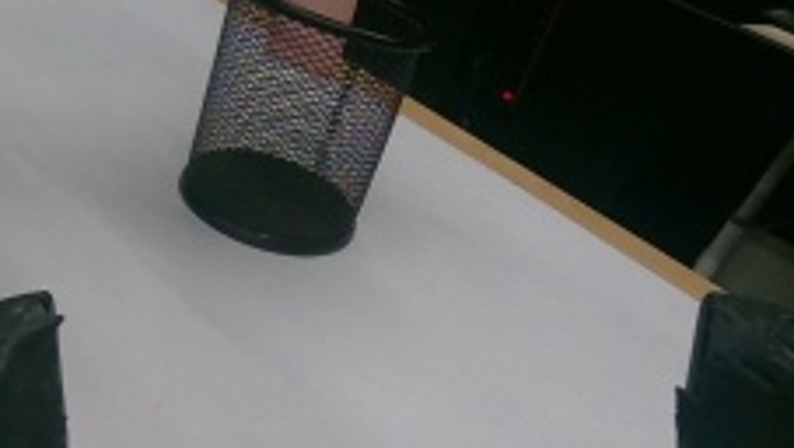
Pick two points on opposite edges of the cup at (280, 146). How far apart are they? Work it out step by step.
Actual span: about 9.5 cm
Endpoints: (249, 241), (324, 19)
Span in pixels = sqrt((324 - 249)^2 + (241 - 19)^2) = 234 px
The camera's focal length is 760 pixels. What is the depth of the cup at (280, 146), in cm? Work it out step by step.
Depth = focal length * actual span / span in pixels = 760 * 9.5 / 234 = 30.9 cm
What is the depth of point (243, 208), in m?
0.316
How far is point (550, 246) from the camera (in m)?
0.422
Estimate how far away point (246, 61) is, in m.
0.293
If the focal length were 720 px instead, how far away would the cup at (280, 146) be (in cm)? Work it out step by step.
Depth = focal length * actual span / span in pixels = 720 * 9.5 / 234 = 29.2 cm
